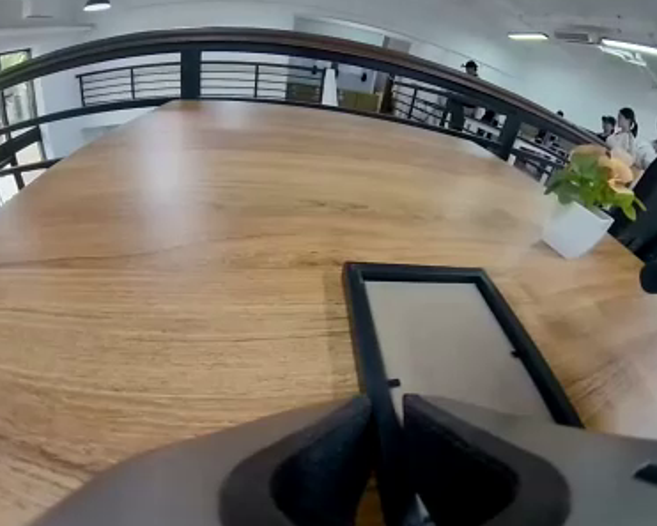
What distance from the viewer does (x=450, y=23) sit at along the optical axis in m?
3.85

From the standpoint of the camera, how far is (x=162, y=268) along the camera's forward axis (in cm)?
16.9

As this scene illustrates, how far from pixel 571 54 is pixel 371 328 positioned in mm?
6314

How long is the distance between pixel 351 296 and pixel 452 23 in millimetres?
6425

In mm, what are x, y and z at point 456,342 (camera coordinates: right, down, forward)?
(71, 46, 135)

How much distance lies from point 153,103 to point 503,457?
3.705 ft

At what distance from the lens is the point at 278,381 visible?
120mm

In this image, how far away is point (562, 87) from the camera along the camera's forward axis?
3.23 m

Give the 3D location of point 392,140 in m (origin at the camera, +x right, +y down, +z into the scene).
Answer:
(0.134, -0.272, 0.549)

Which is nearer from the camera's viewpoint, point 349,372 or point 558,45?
point 349,372

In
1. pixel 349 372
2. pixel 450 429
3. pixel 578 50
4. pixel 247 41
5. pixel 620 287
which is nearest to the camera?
pixel 450 429

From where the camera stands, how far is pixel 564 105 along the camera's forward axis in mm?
3311

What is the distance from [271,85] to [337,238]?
5.76 m

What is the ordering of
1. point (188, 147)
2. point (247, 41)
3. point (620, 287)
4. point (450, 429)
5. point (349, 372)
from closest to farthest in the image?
point (450, 429)
point (349, 372)
point (620, 287)
point (188, 147)
point (247, 41)

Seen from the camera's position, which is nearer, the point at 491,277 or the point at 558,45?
the point at 491,277

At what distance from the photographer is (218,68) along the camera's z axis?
14.145 feet

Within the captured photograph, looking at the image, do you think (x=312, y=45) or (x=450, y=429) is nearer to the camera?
(x=450, y=429)

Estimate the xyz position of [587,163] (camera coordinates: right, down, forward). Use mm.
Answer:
(284, -117, 205)

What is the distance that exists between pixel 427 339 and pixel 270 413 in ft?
0.29

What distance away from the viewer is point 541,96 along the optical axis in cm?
364.3

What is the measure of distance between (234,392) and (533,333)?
0.632 ft

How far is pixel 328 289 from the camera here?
0.560ft

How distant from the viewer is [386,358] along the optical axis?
12.6 centimetres
